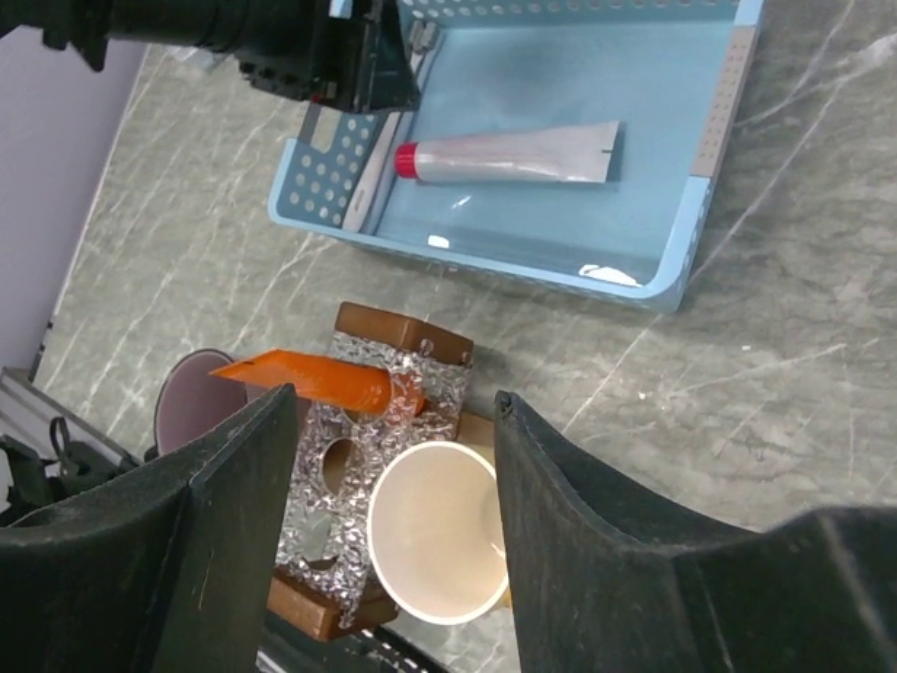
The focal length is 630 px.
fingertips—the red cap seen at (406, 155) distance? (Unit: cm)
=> Approximately 35.1 cm.
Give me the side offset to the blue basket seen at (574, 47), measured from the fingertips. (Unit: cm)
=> 11.7 cm right to line up with the blue basket seen at (574, 47).
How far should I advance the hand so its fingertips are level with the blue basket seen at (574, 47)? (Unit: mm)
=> 357 mm along the approach axis.
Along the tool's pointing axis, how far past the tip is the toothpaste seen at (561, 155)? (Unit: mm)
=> Roughly 274 mm ahead of the tips.
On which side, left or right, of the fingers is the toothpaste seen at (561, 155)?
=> Right, judging by the image.
